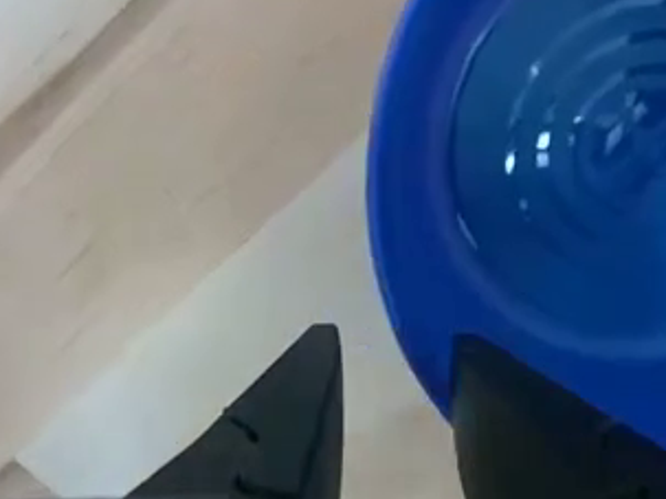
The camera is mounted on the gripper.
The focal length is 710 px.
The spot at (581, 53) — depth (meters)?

0.134 m from the camera.

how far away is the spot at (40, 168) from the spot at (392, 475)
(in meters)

That's roughly 0.103 m.

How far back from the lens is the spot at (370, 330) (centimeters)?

About 15.6 cm from the camera.

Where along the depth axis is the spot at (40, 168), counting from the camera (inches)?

Depth: 5.7 in.

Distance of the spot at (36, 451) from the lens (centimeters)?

About 16.3 cm from the camera.

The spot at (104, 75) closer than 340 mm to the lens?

yes

